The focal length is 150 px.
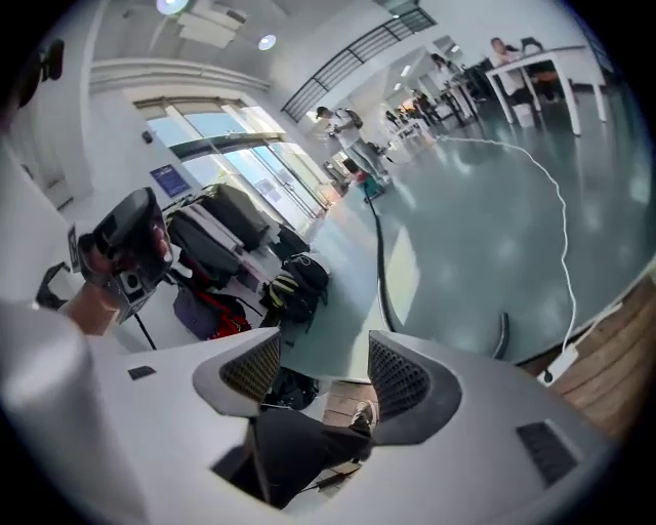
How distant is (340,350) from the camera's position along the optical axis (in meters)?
0.86

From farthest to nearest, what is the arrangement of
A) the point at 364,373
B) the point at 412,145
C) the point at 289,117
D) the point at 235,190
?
the point at 289,117, the point at 412,145, the point at 235,190, the point at 364,373

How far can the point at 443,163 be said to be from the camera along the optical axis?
1.52m

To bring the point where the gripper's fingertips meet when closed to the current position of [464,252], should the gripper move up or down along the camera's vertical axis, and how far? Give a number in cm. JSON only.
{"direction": "up", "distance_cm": 8.3}

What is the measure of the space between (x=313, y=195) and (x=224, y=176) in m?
2.32

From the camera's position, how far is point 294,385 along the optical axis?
3.095 ft

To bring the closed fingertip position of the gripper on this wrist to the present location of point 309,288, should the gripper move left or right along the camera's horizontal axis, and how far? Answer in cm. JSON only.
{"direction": "left", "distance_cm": 13.4}

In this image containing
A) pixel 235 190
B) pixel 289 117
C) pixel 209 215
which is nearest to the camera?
pixel 209 215

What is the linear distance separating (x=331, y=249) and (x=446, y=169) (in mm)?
1741

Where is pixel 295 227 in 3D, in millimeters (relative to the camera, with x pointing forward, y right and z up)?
(3005, -580, 613)

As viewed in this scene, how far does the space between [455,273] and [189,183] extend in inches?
100.24

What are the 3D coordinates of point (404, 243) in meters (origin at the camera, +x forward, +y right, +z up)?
(1.125, 0.620, 0.113)

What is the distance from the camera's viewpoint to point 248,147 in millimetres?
2783

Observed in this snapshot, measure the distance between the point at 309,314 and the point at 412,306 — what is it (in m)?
0.84

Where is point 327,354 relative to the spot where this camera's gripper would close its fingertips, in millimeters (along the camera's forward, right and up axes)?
(792, 24, -566)

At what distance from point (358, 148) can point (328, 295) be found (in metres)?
2.34

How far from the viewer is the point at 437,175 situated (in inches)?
56.69

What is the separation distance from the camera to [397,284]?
914 millimetres

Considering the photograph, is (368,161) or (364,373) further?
(368,161)

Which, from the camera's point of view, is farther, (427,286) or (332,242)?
(332,242)

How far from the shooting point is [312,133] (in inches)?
187.40

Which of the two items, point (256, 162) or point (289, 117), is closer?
point (256, 162)

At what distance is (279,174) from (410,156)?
294.4cm

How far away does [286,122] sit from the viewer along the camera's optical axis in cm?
403.9

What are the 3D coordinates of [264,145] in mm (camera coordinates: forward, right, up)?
(3259, -1515, 2858)

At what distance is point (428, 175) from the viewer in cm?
158.1

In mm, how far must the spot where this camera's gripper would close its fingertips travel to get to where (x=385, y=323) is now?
817
